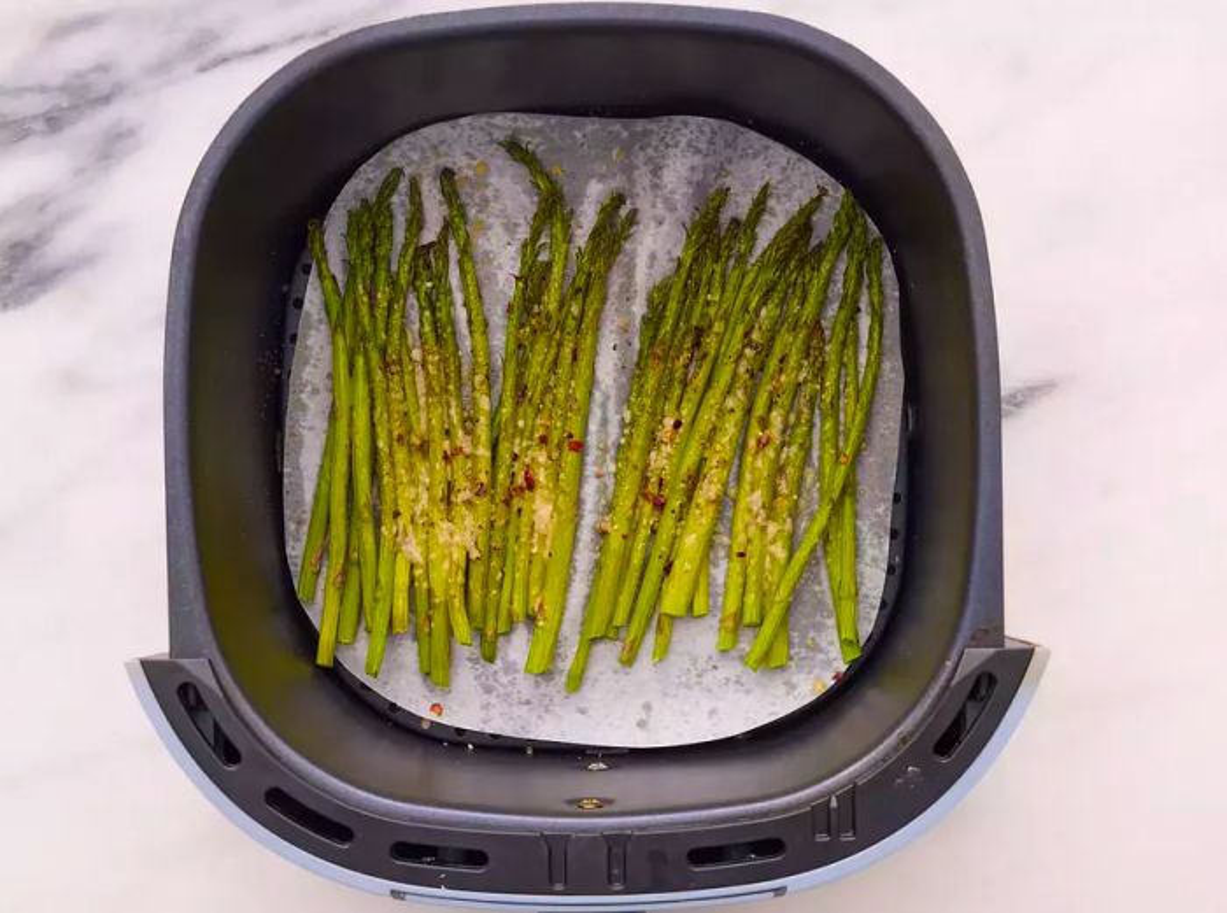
<question>What's your best estimate of how long the asparagus spear near x=402, y=444 is?</question>
<answer>~15.5 cm.</answer>
<question>width check, the asparagus spear near x=402, y=444 vs 2.2 cm: is it wider
(Y/N)</question>
<answer>N.</answer>
<question>Teleop here, how wide is the parchment paper so I can set the jaws?</question>
<answer>~20.1 cm.</answer>
<question>Sanity check: how long is the air fryer vent slot near x=735, y=854 really?</question>
<answer>~2.8 cm.</answer>
<question>How wide must the gripper open to fit around the air fryer vent slot near x=735, y=854?</question>
<answer>~0.6 cm.</answer>
<question>So how far is the parchment paper near x=647, y=256 from the asparagus spear near x=402, y=444?</question>
<answer>~9.9 cm.</answer>
